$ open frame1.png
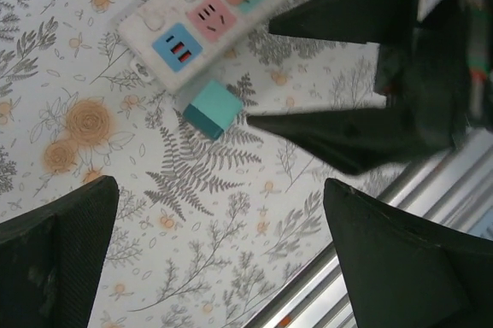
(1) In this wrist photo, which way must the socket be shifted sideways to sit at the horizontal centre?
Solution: right
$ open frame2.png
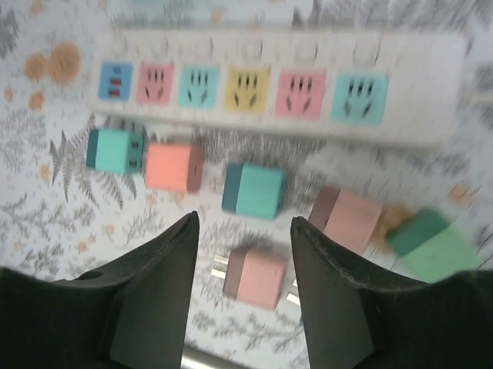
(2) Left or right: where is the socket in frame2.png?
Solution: right
